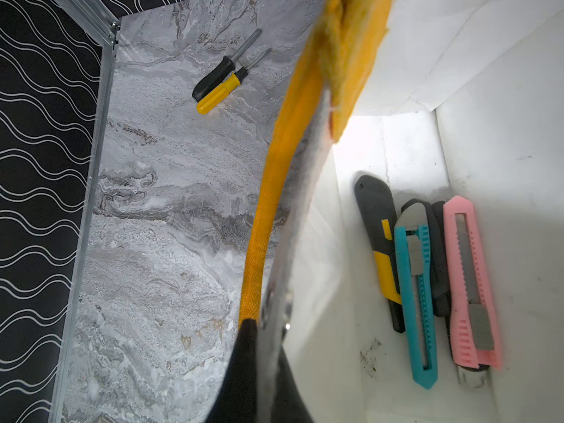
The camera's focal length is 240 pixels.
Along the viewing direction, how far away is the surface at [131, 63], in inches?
Approx. 15.5 inches.
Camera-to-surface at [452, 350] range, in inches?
Approx. 9.7 inches.
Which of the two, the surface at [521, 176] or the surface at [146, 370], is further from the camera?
The surface at [146, 370].
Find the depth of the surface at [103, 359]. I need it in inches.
Approx. 12.1 inches.
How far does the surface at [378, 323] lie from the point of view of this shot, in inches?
Approx. 10.4 inches.
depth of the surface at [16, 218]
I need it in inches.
Approx. 11.8 inches.
